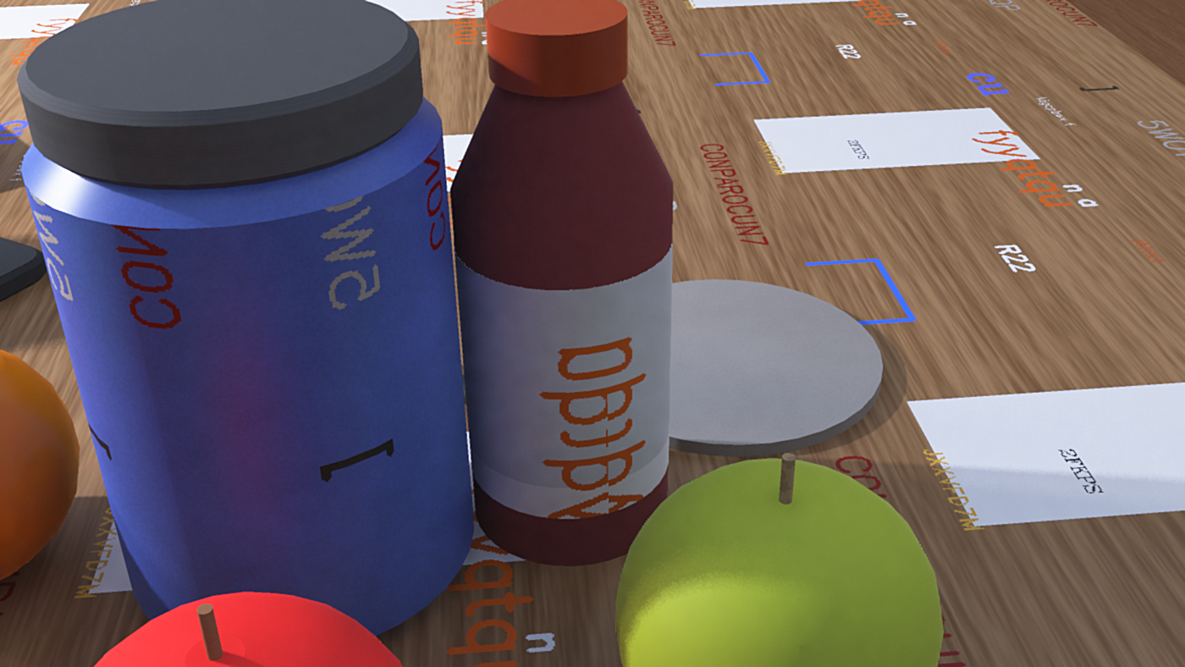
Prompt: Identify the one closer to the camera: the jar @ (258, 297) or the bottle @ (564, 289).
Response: Comparing the jar @ (258, 297) with the bottle @ (564, 289), the nearer to the camera is the jar.

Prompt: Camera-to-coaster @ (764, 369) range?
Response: The coaster @ (764, 369) lies at roughly 38.5 cm from the camera.

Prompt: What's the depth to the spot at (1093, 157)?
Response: Measured from the camera, the spot at (1093, 157) is 52.4 cm away.

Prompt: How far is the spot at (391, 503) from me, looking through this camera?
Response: The spot at (391, 503) lies at roughly 27.7 cm from the camera.

